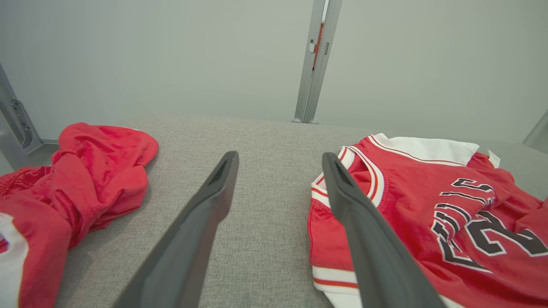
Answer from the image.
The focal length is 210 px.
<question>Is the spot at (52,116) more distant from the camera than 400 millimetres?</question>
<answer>Yes.</answer>
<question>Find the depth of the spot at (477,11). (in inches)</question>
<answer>23.1 inches.</answer>
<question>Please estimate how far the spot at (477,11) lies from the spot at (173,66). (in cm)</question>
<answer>93.9 centimetres.</answer>
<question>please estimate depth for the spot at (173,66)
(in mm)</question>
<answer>649 millimetres.</answer>
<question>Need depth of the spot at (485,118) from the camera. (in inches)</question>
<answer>30.6 inches.</answer>
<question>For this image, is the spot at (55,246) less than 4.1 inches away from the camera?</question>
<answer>No.</answer>
